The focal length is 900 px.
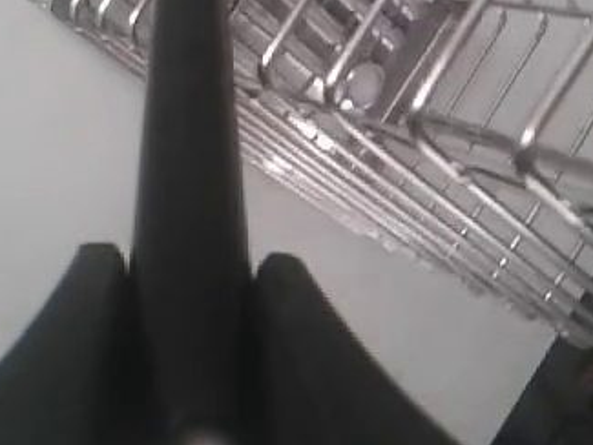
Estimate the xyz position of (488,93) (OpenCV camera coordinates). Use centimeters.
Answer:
(8.0, -5.5, 38.7)

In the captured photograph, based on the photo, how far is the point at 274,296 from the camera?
0.103m

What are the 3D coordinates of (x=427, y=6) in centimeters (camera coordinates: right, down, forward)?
(5.1, -8.3, 34.8)

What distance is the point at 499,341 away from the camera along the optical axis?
0.434 m

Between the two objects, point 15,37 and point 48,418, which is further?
point 15,37

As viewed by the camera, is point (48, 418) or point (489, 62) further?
point (489, 62)

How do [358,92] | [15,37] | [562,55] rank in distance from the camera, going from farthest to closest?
[562,55] > [358,92] > [15,37]

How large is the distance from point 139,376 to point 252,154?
239 millimetres

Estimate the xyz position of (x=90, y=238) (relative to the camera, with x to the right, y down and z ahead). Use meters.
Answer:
(-0.068, 0.005, 0.294)

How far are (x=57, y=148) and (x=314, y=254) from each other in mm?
117

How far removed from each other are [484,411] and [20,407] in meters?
0.383

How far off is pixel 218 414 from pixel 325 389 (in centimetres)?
1.7

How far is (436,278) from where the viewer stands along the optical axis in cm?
39.9

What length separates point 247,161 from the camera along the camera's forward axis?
0.325 metres

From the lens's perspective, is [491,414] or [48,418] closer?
[48,418]

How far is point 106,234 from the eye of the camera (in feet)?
0.973

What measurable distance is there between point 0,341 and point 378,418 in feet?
0.753

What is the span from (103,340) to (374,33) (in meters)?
0.263

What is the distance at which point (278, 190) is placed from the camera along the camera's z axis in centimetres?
33.5

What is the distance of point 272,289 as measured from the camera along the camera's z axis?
0.105 meters

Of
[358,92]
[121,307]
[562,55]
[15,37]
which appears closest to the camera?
[121,307]

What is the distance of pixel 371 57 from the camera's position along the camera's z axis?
339 millimetres

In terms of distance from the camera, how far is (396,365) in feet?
1.309
